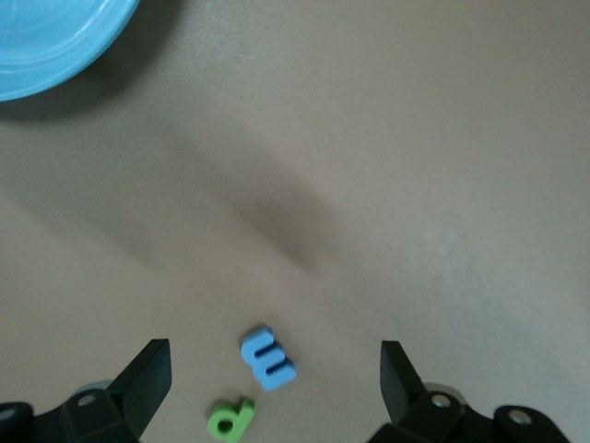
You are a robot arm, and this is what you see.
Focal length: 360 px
(1) Pixel (495,288) — depth? Use a full sentence.
Solution: Along the camera's viewing axis, pixel (495,288) is 21.8 cm out.
(2) How much distance separates the camera from pixel (355,119)? Use a full sentence.
Solution: Measured from the camera, pixel (355,119) is 19.7 cm away.
(3) How far is pixel (520,171) from where the picture was taken? Use a full sentence.
Solution: In camera coordinates, pixel (520,171) has a depth of 20.2 cm.
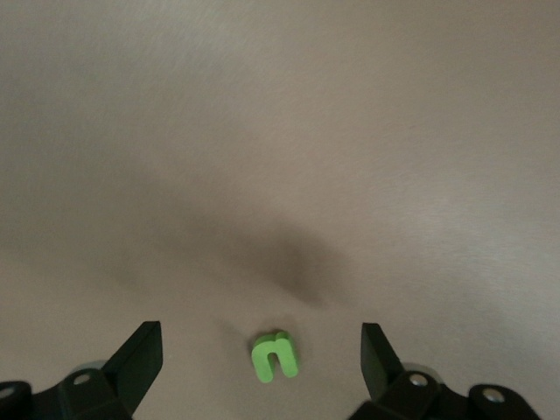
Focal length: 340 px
(4) Pixel (298,235) — depth? Use a full sentence.
Solution: Along the camera's viewing axis, pixel (298,235) is 18.0 cm out.
(5) How much distance separates the camera from pixel (67,174)? Use a full sentence.
Solution: Measured from the camera, pixel (67,174) is 18.3 cm away.
(6) How far is pixel (178,179) from where the picture was taken? Use a full sentence.
Solution: In camera coordinates, pixel (178,179) has a depth of 18.0 cm.
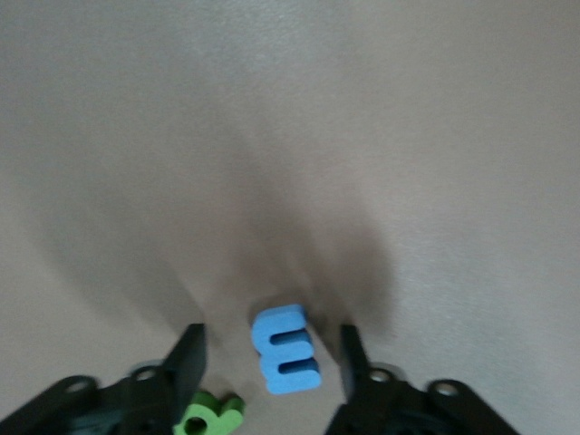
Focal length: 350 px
(7) Pixel (229,195) — depth? Use a full sentence.
Solution: Along the camera's viewing axis, pixel (229,195) is 14.3 cm out.
(8) How much distance separates the camera from pixel (141,38)? Use a full sentence.
Solution: Measured from the camera, pixel (141,38) is 13.4 cm away.
(9) How far is pixel (24,234) from where the picture was taken? Use a full sentence.
Solution: In camera coordinates, pixel (24,234) has a depth of 15.3 cm.
